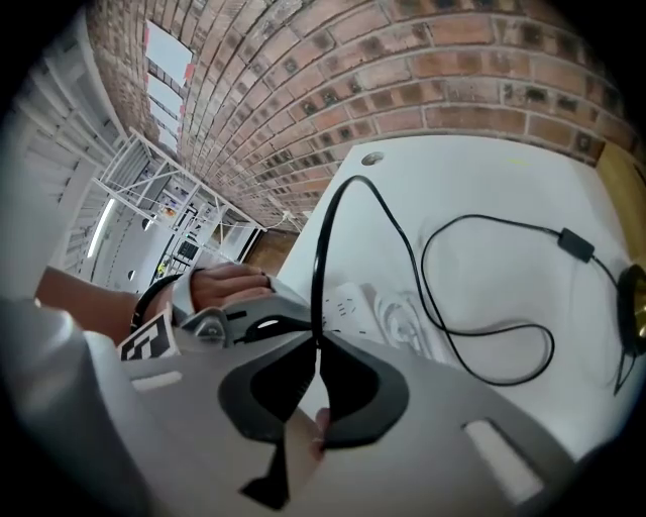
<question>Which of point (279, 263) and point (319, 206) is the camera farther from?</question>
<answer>point (279, 263)</answer>
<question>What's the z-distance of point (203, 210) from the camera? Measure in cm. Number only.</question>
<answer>197.3</answer>
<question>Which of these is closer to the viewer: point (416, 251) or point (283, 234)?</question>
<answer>point (416, 251)</answer>
